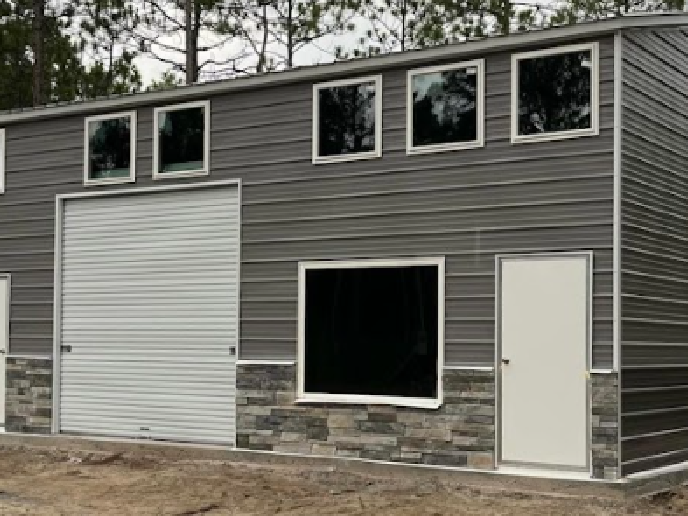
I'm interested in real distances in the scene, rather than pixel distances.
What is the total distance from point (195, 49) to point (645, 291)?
1395 centimetres

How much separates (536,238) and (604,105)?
1295 mm

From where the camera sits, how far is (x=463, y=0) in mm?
20238

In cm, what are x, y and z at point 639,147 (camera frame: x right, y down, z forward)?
(262, -98, 986)

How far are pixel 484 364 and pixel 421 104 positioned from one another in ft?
8.48

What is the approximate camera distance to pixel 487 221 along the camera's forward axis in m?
10.2

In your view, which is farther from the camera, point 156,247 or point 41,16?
point 41,16

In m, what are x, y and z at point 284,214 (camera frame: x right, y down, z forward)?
(-0.62, -0.46, 11.49)

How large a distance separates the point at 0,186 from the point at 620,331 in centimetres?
810

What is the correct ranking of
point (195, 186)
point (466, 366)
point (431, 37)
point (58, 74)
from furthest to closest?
1. point (58, 74)
2. point (431, 37)
3. point (195, 186)
4. point (466, 366)

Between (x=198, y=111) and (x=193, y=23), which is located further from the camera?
(x=193, y=23)

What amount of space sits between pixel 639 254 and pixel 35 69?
1715 cm

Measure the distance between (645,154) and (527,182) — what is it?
1.07 meters

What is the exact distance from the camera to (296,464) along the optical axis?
11.1 meters

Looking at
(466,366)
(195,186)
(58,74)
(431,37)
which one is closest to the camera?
(466,366)

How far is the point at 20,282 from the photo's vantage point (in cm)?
1354

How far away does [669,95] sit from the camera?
34.6 feet

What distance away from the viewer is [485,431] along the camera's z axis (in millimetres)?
10024

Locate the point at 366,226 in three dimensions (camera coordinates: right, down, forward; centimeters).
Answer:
(22, -31, 1093)

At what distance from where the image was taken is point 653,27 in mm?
10018

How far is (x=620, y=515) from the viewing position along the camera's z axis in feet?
29.0

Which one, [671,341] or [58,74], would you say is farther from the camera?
[58,74]

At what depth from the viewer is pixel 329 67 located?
1113 centimetres
